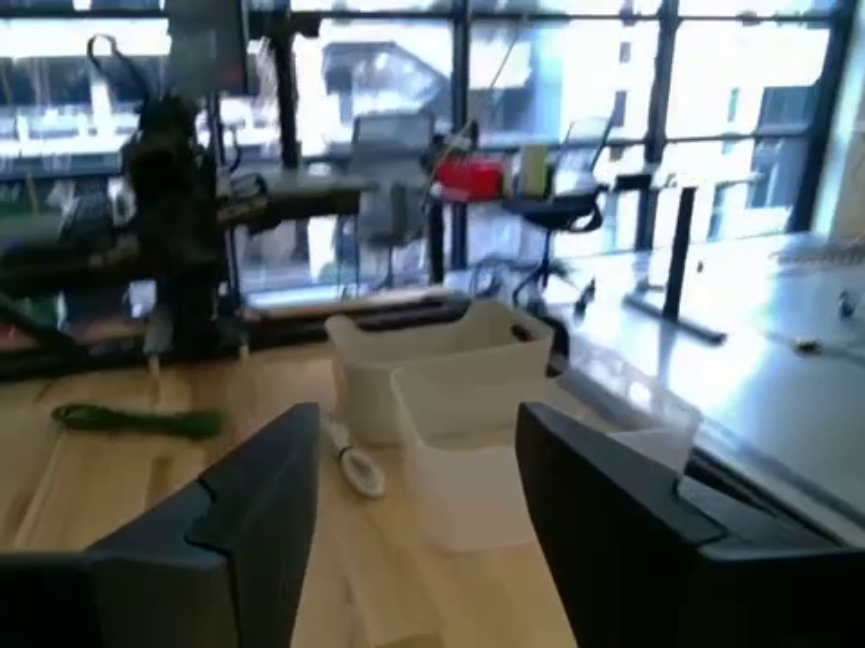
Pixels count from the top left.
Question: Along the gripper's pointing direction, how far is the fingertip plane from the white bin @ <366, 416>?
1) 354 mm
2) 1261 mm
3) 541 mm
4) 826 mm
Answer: 1

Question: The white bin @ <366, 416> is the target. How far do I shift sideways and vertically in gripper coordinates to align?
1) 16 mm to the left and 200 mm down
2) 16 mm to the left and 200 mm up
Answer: 1

